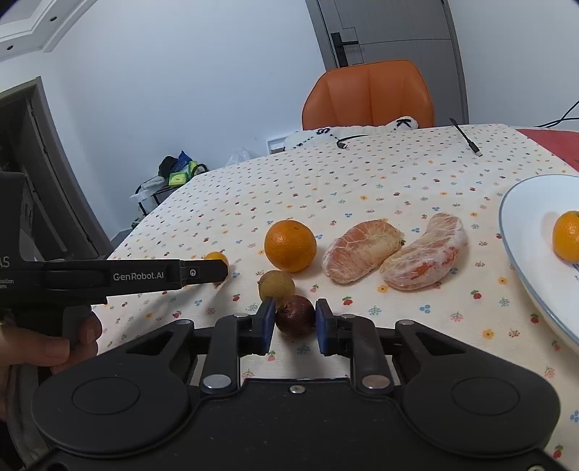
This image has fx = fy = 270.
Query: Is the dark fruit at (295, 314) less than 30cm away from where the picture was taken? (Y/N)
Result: Y
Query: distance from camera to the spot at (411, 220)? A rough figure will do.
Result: Maybe 23cm.
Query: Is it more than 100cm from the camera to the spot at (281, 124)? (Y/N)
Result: Y
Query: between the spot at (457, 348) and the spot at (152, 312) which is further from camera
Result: The spot at (152, 312) is farther.
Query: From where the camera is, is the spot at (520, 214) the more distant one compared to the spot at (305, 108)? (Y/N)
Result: N
